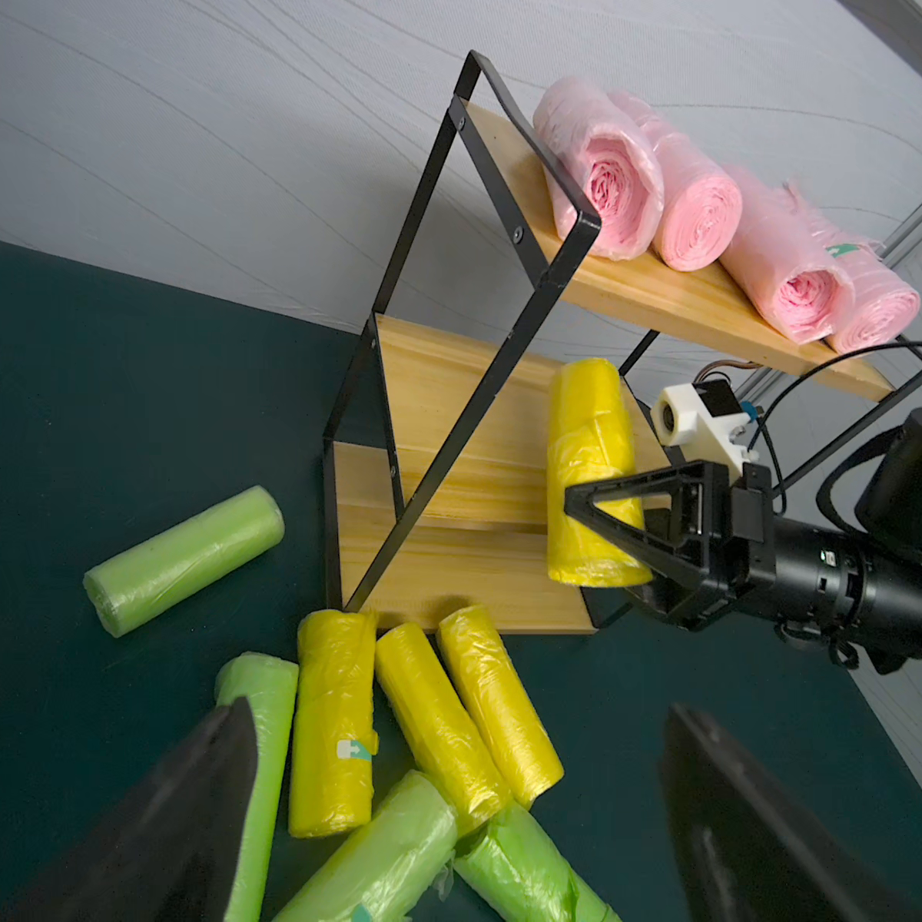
**If the light green roll @ (148,578) is the target, is a rightward correction in the camera view the wrong move?**
Yes.

**To guide a person at the camera from the pink roll @ (588,132) to the light green roll @ (148,578), do I say go right or left?**
Left.

**Rebuilding this photo as paper cutout layers, should the pink roll @ (588,132) be placed behind the light green roll @ (148,578)?**
No.

**To make the light green roll @ (148,578) as far from the camera as the pink roll @ (588,132), which way would the light green roll @ (148,578) need to move, away from the camera or toward the camera?**
Toward the camera.

